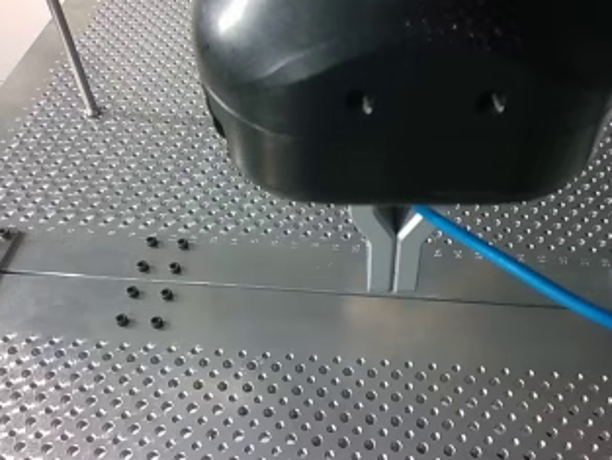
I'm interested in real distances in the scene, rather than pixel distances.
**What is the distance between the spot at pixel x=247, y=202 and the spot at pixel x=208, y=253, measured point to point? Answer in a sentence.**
The Euclidean distance from the spot at pixel x=247, y=202 to the spot at pixel x=208, y=253 measures 3.0 inches.

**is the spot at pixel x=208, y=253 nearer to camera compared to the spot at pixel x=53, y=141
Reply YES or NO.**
YES

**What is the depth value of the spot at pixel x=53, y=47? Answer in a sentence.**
In camera coordinates, the spot at pixel x=53, y=47 has a depth of 32.6 inches.

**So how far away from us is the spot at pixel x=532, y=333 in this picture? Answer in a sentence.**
Measured from the camera, the spot at pixel x=532, y=333 is 19.8 inches away.

